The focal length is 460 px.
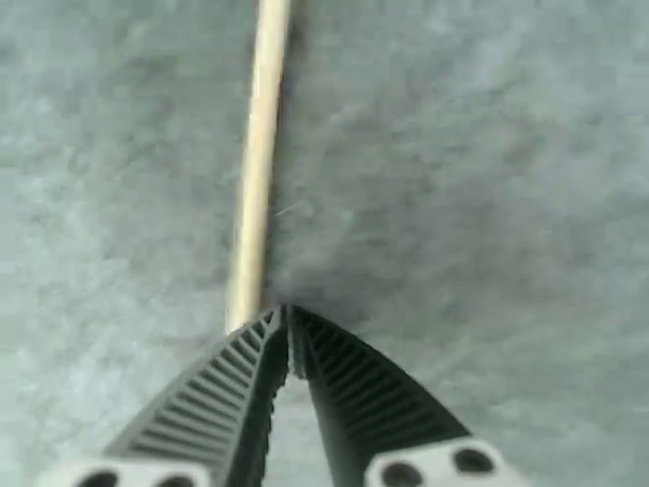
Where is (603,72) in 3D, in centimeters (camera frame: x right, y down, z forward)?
(6.1, -3.7, 9.9)

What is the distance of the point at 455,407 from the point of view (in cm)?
12.6

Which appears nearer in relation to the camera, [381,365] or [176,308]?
[381,365]

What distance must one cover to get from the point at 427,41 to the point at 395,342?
7.4cm

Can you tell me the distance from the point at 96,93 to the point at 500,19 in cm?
9.4

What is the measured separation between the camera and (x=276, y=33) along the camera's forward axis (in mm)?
100

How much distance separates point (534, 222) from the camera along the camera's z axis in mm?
110

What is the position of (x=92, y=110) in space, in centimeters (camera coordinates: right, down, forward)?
(-5.6, -3.3, 11.2)

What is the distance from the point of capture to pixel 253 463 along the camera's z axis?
0.085m

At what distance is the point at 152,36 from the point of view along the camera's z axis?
0.105m

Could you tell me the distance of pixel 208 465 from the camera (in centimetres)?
7.6

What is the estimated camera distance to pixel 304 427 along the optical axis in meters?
0.132

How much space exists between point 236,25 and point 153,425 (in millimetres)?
85

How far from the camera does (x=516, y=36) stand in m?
0.098

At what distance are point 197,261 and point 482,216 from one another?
73mm

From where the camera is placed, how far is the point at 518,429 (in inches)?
4.96

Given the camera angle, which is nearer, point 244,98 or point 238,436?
point 238,436

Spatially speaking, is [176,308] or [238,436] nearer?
[238,436]

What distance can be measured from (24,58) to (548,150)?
4.92 inches

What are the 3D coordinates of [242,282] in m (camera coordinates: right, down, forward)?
(-0.021, 0.010, 0.118)

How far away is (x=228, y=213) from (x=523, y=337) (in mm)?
82
